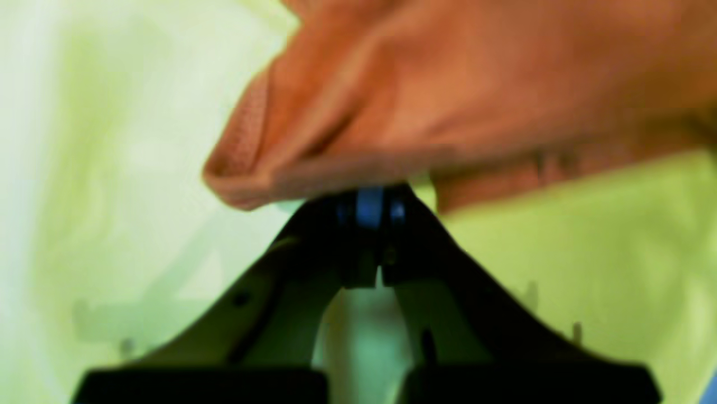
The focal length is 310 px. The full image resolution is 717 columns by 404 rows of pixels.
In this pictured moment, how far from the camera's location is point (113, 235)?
118 mm

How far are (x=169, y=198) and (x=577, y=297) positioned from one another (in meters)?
0.173

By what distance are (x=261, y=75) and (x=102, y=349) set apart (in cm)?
12.7

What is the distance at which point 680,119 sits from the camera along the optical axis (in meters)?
0.124

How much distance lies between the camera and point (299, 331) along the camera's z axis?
7.9cm

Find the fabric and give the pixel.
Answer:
(448, 95)

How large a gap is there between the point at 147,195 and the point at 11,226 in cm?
5.6

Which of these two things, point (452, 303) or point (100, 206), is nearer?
point (452, 303)

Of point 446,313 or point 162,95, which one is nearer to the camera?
point 446,313

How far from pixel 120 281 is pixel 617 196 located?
0.206 meters

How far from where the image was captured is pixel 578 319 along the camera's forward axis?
0.425 ft

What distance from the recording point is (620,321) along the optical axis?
131 mm

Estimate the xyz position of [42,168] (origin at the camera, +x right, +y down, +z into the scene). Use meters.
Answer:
(-0.125, -0.014, 0.115)

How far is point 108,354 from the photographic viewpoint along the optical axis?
0.121 m

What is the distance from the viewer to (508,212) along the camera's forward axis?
0.124 metres

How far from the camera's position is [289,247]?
0.080 metres

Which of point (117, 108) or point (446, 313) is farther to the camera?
point (117, 108)

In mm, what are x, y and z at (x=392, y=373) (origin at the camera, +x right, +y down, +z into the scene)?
(12, 71, 128)
